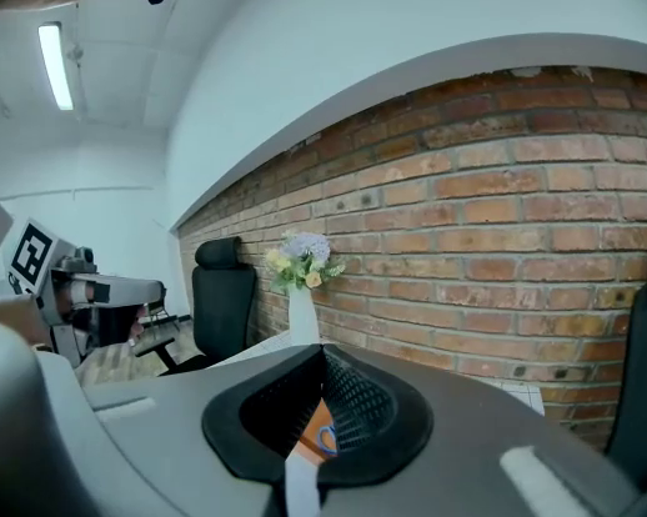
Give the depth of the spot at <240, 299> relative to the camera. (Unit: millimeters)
862
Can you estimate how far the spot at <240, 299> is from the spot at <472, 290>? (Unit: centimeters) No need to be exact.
90
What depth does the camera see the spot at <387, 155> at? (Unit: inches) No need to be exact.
16
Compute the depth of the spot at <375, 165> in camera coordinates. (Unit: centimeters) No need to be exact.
44
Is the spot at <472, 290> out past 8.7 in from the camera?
yes
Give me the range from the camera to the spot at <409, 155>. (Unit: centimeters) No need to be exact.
38
